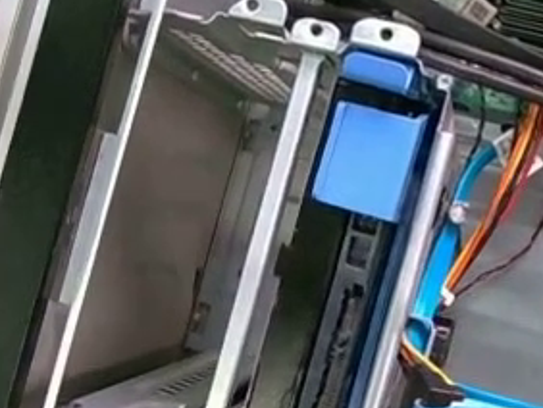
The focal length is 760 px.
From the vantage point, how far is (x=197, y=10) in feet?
0.869

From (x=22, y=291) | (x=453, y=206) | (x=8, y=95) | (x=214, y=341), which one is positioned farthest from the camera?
(x=8, y=95)

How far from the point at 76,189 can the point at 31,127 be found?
0.019 meters

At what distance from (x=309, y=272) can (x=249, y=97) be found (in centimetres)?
15.7

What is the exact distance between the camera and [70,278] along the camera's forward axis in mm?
196

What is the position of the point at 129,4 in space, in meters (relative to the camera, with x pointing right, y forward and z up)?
(-0.035, 0.194, 0.049)

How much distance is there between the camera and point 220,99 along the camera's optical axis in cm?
31.9

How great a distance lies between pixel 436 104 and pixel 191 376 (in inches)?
5.61

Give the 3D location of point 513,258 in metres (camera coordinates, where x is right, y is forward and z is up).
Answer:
(0.106, 0.325, -0.024)

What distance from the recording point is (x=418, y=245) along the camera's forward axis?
0.642 ft

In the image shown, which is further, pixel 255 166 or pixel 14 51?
pixel 14 51

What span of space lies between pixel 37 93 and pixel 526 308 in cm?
22.6

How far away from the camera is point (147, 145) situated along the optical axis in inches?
10.37

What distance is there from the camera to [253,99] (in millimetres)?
340

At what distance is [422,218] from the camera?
0.641ft

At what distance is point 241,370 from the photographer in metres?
0.200

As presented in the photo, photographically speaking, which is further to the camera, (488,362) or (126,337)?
(488,362)

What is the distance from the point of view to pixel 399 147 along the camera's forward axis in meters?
0.187

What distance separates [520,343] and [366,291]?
161 mm

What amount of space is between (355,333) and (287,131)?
0.180 feet

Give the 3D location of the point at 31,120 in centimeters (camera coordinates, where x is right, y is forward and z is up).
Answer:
(-5.9, 19.4, 2.1)

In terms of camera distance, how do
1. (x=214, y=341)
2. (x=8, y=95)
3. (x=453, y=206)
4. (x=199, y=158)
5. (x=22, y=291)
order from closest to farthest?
(x=22, y=291) → (x=453, y=206) → (x=199, y=158) → (x=214, y=341) → (x=8, y=95)

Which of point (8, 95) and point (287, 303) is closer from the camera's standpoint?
point (287, 303)
